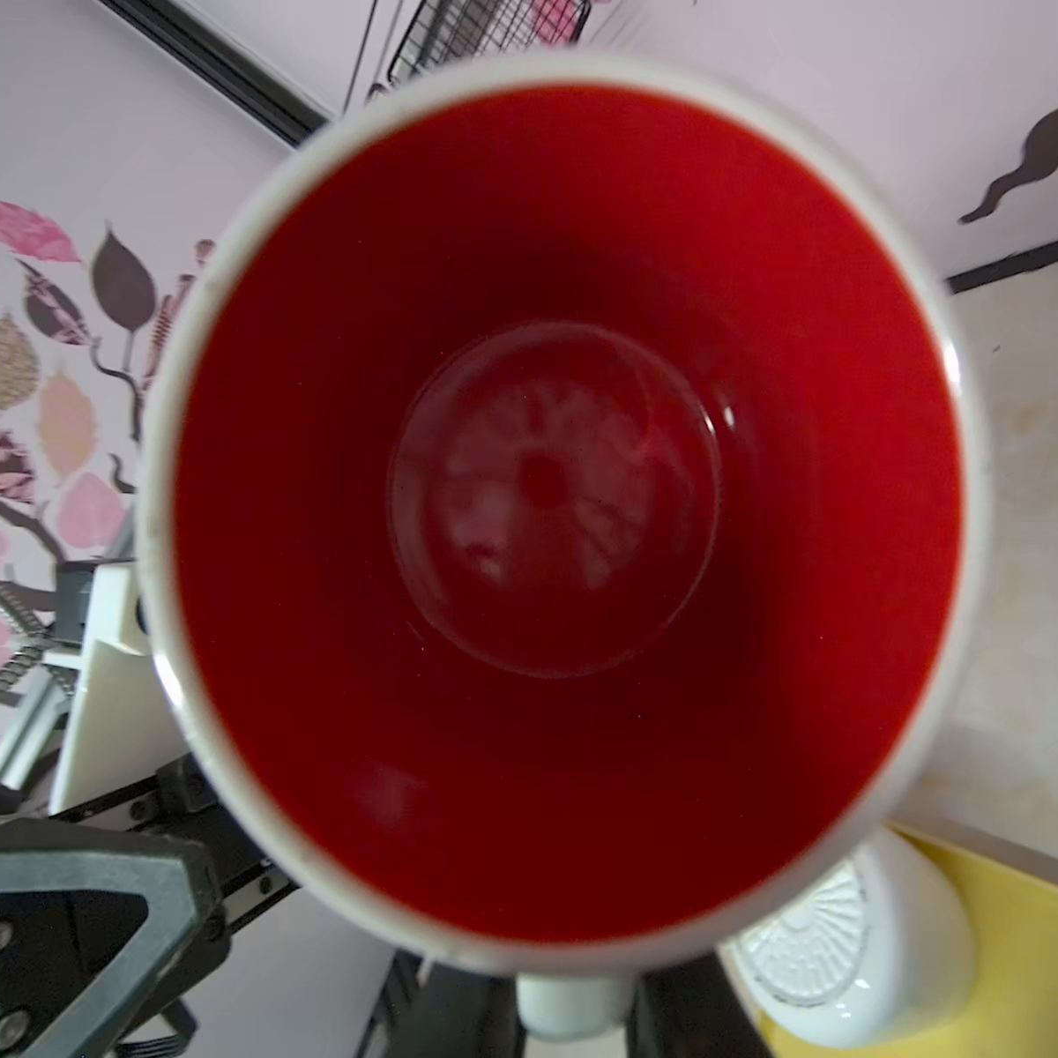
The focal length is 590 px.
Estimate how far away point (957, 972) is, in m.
0.267
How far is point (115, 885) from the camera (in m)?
0.147
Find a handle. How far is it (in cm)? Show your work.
Pixel: (569, 1000)
Opposite edges: (517, 1008), (629, 1009)
Apparent size = √((629 − 517)² + (1009 − 1008)²) = 112 px
Real size ≈ 1.2 cm
Distance from the camera = focal length × real size / apparent size = 590 × 1.2 / 112 = 6.3 cm
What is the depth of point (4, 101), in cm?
53.4
